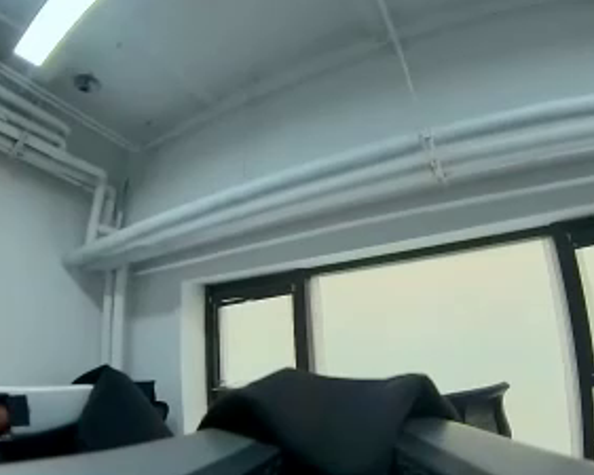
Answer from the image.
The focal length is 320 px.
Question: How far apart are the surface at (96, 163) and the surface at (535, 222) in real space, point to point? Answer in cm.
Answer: Around 344.8 centimeters, point to point.

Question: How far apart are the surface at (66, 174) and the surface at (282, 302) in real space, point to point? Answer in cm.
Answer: Around 209.1 centimeters, point to point.

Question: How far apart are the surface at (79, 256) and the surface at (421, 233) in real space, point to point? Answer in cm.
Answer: Around 253.5 centimeters, point to point.

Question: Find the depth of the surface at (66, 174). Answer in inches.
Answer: 96.6 inches, roughly.

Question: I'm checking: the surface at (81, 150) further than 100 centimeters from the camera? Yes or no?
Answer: Yes

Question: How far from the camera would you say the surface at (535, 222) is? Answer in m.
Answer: About 1.403 meters.

